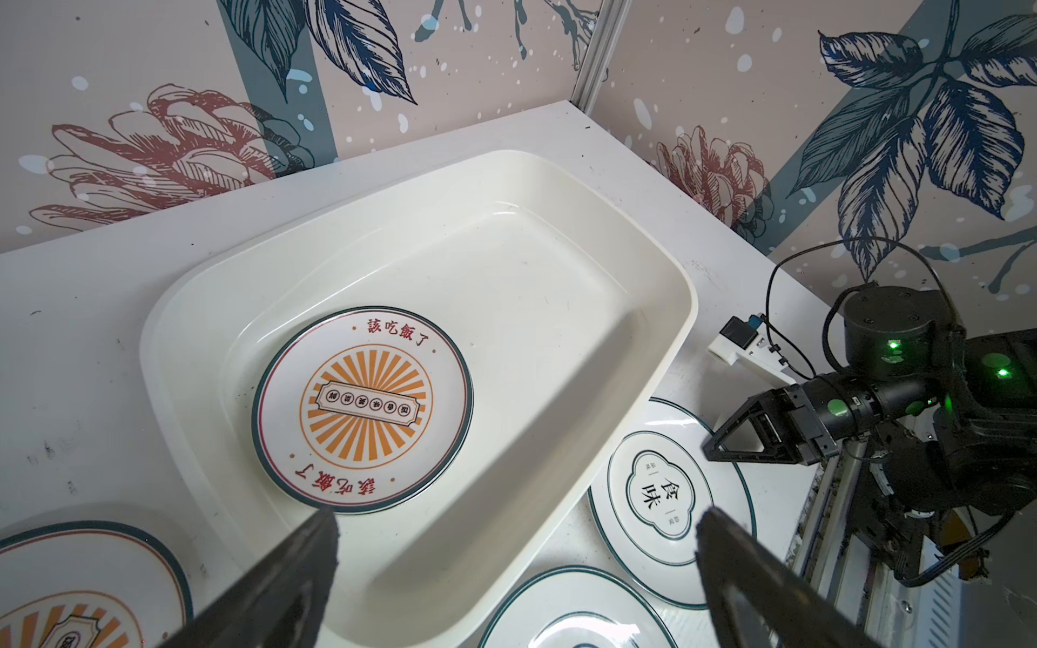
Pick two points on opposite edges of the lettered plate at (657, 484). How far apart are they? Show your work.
Actual size: about 14.3 cm
Opposite edges: (629, 573), (707, 461)
Apparent size = sqrt((707 - 629)^2 + (573 - 461)^2) = 136 px
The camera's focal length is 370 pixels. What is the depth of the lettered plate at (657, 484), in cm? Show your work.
Depth = focal length * actual size / apparent size = 370 * 14.3 / 136 = 38.9 cm
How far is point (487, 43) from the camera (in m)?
0.60
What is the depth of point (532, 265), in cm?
49.9
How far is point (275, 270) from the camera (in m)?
0.34
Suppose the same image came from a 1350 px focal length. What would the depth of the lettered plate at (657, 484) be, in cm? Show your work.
Depth = focal length * actual size / apparent size = 1350 * 14.3 / 136 = 141.9 cm
